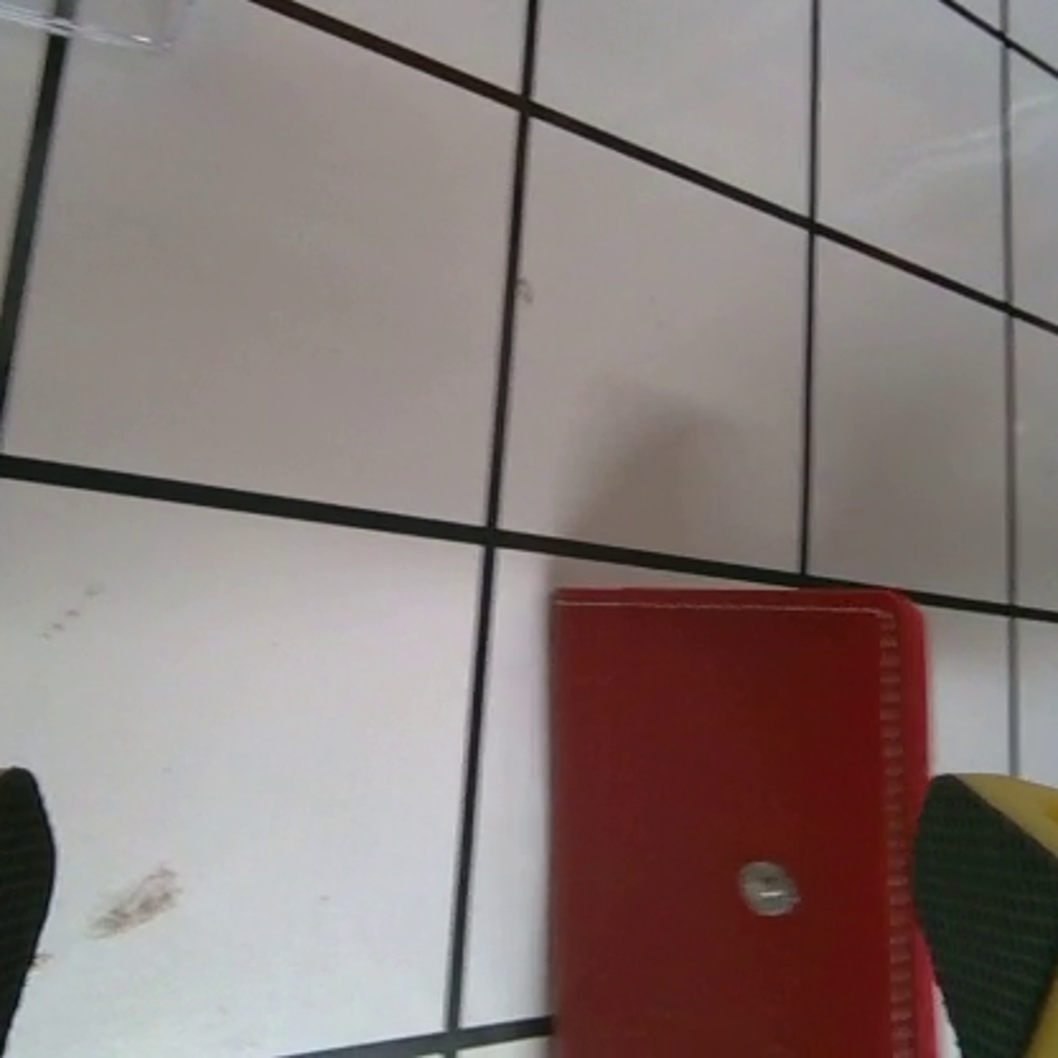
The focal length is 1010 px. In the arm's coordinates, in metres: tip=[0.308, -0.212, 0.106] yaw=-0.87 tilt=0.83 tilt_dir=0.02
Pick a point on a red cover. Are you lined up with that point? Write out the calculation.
Red cover: pixel (741, 815)
Spot straight below the gripper: (161, 720)
Gap right in the image ≈ 0.090 m
Gap up in the image ≈ -0.017 m
Image right, in the arm's axes = (cos(yaw), sin(yaw)) = (cos(-0.87), sin(-0.87)) = (0.645, -0.764)
Image up, in the arm's axes = (-sin(yaw), cos(yaw)) = (0.764, 0.645)
Move = gap right * image right + gap up * image up = 0.090 * (0.645, -0.764) + (-0.017) * (0.764, 0.645) = (0.045, -0.080) m
New position = tip + move = (0.308, -0.212) + (0.045, -0.080) = (0.353, -0.292) m
Length of the move = sqrt(0.045^2 + (-0.080)^2) = 0.092 m
Lined up (within 0.02 m)? 0.092 >= 0.02, so no
